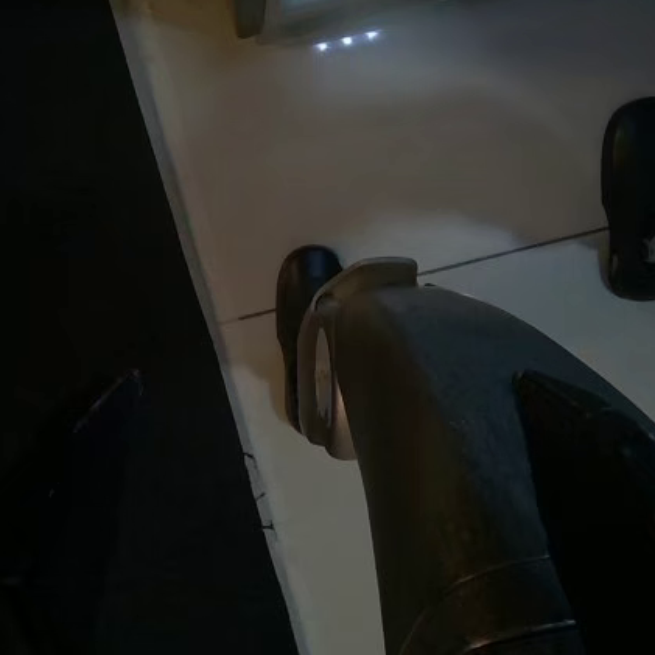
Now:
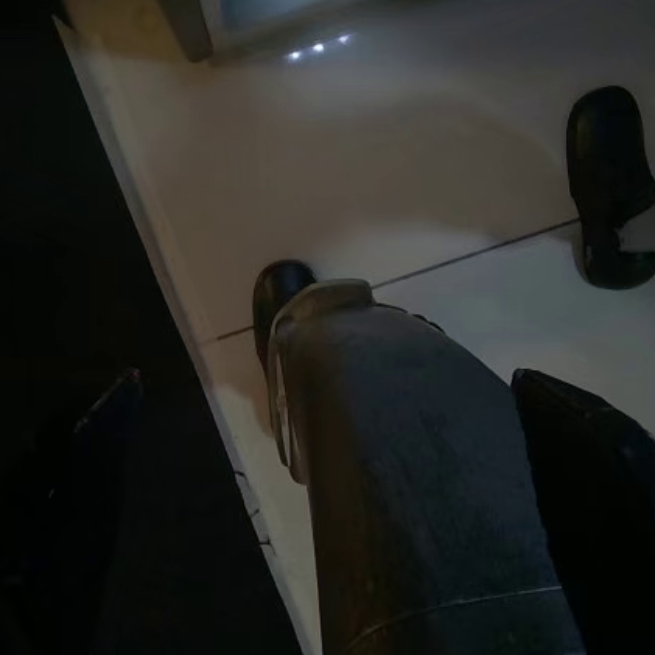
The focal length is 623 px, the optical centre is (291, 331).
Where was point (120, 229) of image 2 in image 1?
[151, 200]
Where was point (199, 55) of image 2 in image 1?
[249, 31]
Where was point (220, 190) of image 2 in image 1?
[254, 170]
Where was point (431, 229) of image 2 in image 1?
[461, 226]
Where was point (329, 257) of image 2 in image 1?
[355, 245]
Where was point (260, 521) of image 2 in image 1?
[265, 505]
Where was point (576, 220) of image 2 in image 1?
[604, 228]
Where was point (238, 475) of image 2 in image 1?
[247, 457]
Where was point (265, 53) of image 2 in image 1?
[310, 36]
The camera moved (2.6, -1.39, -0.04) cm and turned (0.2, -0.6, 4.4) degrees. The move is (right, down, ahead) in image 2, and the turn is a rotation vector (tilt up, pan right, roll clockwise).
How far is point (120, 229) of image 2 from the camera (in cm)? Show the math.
In image 1: (151, 200)
Lens distortion: small
Without the rotation = (151, 200) rotated by (-0.2, 0.6, -4.4) degrees = (148, 213)
Parallax in x = 148 - 120 = 28 px
Pixels from centre = 148 - 291 = -143 px
Depth = (focal length · move right - pixels from centre · move ahead) / parallax = (623 · 2.6 - (-143) · (-0.04)) / 28 = (1619.8 - 5.72) / 28 = 1614.08 / 28 = 57.6 cm
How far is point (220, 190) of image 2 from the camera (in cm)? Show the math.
In image 1: (254, 170)
Lens distortion: small
Without the rotation = (254, 170) rotated by (-0.2, 0.6, -4.4) degrees = (248, 175)
Parallax in x = 248 - 220 = 28 px
Pixels from centre = 248 - 291 = -43 px
Depth = (focal length · move right - pixels from centre · move ahead) / parallax = (623 · 2.6 - (-43) · (-0.04)) / 28 = (1619.8 - 1.72) / 28 = 1618.08 / 28 = 57.8 cm
